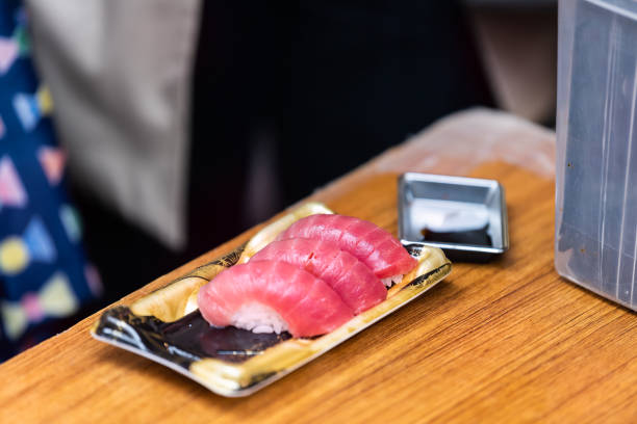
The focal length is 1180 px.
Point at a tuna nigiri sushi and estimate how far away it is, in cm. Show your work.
Position in the image: (272, 300)
Endpoints: (199, 292), (351, 309)
Apparent span = √((351 - 199)² + (309 - 292)²) = 153 px
Physical span ≈ 7.2 cm
Distance from the camera = focal length · physical span / apparent span = 1180 · 7.2 / 153 = 55.5 cm
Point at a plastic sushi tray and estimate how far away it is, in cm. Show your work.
Position in the image: (234, 346)
Endpoints: (94, 337), (447, 274)
Apparent span = √((447 - 94)² + (337 - 274)²) = 359 px
Physical span ≈ 16.8 cm
Distance from the camera = focal length · physical span / apparent span = 1180 · 16.8 / 359 = 55.2 cm
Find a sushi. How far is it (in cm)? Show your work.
Position in the image: (307, 279)
Endpoints: (201, 312), (403, 249)
Apparent span = √((403 - 201)² + (312 - 249)²) = 212 px
Physical span ≈ 10.1 cm
Distance from the camera = focal length · physical span / apparent span = 1180 · 10.1 / 212 = 56.2 cm
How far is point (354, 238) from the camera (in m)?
0.59
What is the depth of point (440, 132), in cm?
79.3
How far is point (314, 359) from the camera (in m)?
0.56
